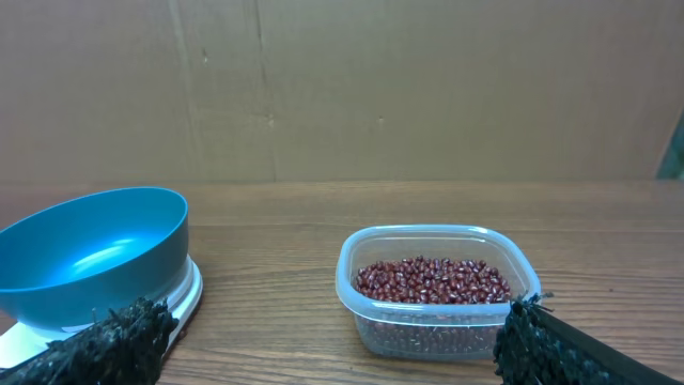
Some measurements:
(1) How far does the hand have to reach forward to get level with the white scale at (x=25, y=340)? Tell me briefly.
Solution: Around 6 in to go.
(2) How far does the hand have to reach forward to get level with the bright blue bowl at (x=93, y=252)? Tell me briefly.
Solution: Around 9 in to go.
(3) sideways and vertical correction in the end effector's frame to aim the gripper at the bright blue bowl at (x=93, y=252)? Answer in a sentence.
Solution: Aligning the claw with the bright blue bowl at (x=93, y=252) in the gripper's own frame takes 11 in to the left and 6 in down.
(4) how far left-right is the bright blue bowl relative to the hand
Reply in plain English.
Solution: Roughly 11 in to the left for the bright blue bowl.
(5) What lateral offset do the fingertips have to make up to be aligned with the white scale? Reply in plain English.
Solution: 11 in to the left to line up with the white scale.
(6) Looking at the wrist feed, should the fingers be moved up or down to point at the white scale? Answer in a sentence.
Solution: Head down to aim at the white scale.
